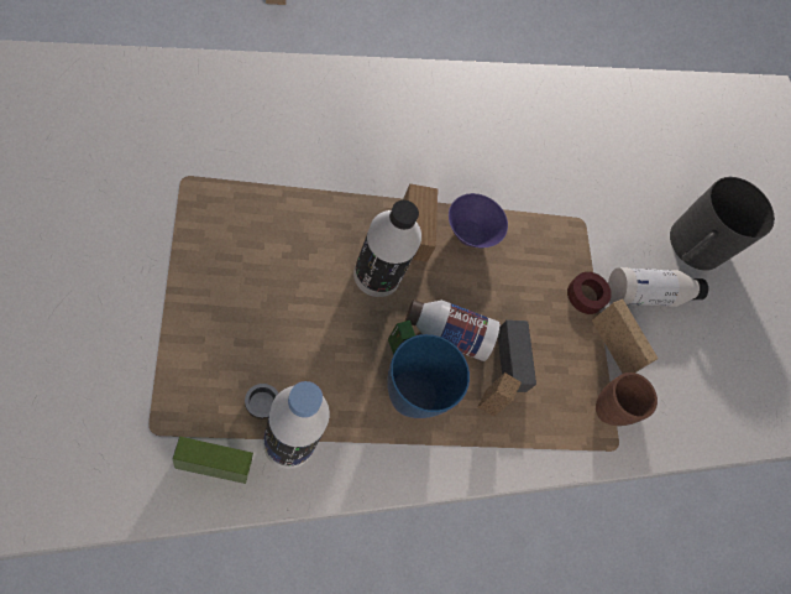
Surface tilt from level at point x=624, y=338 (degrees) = 90
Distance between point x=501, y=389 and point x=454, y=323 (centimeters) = 10
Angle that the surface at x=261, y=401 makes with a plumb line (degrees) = 90
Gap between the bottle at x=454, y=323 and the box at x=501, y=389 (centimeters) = 3
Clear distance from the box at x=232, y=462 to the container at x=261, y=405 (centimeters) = 5
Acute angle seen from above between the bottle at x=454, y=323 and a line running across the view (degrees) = 17
